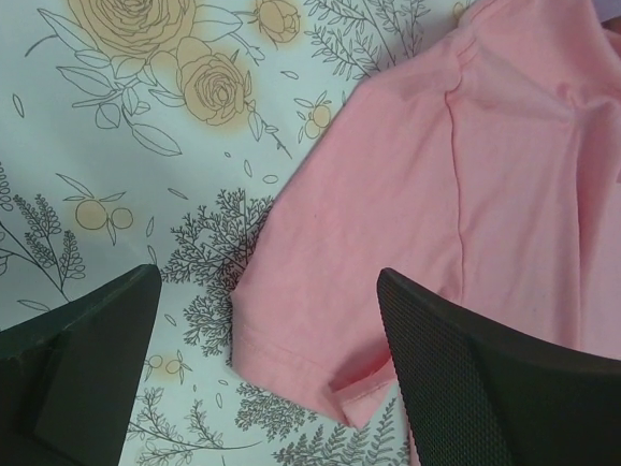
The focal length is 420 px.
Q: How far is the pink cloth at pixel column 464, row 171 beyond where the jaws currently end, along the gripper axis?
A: Approx. 10 centimeters.
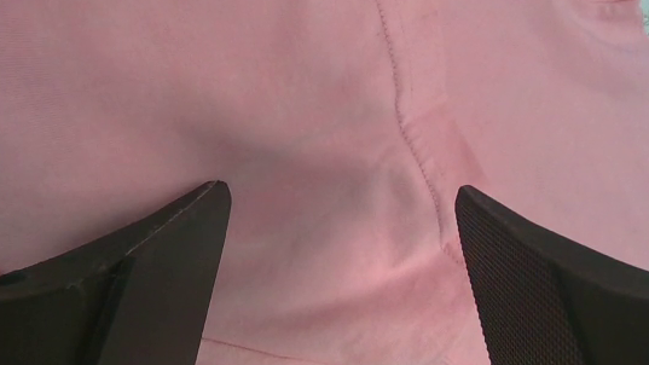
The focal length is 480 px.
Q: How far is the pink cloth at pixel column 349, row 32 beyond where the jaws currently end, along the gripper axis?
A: Approx. 5 centimeters.
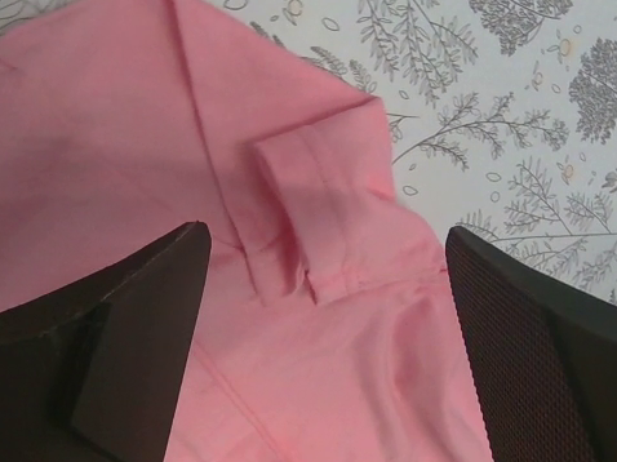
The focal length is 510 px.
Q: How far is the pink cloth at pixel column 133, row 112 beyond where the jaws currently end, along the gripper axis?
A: Approx. 4 centimeters.
